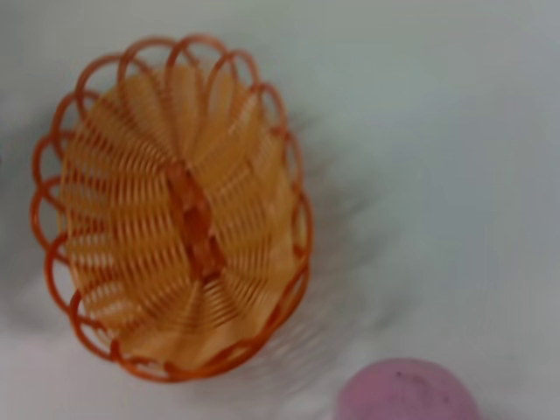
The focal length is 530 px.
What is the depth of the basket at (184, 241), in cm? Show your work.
Real size ≈ 14.7 cm
Edges: (40, 243), (302, 175)
Size in the image = √((302 - 40)² + (243 - 175)²) = 271 px
Distance from the camera = focal length · real size / size in the image = 530 · 14.7 / 271 = 28.7 cm
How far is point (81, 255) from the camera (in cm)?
25.5
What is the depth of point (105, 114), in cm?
29.3
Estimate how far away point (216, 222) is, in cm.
26.8
